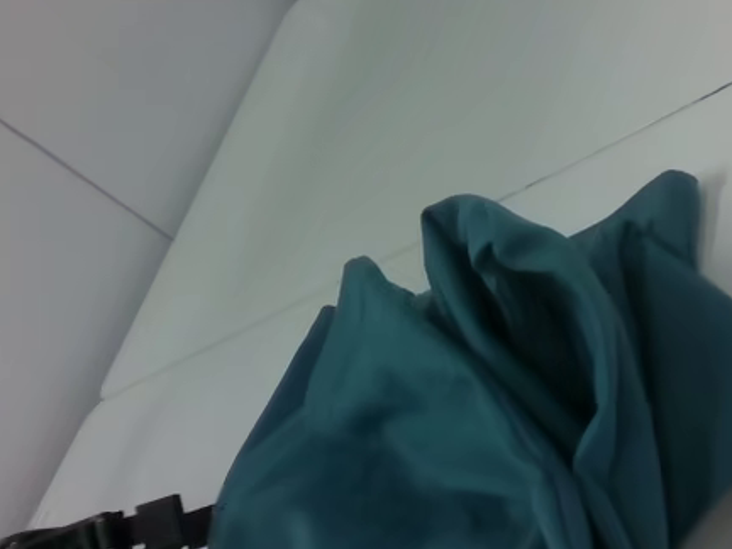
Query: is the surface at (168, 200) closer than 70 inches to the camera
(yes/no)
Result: Yes
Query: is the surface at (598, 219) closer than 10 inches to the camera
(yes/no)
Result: No
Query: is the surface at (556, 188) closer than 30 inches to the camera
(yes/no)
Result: Yes
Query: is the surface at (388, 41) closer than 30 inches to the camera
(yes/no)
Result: No
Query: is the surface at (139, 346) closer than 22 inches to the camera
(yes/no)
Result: No
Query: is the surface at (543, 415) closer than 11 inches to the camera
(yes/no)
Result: No
